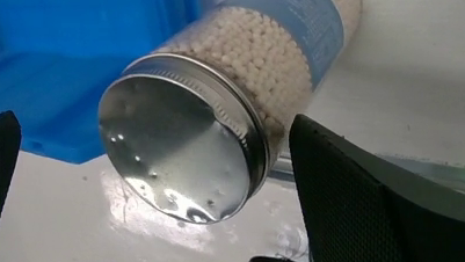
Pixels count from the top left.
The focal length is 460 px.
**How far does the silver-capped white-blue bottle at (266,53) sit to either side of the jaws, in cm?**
3.8 cm right.

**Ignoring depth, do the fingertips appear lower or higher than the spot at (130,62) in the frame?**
Lower.

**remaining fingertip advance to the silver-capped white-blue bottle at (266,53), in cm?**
Around 2.0 cm.

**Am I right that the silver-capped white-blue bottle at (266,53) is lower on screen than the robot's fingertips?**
No.

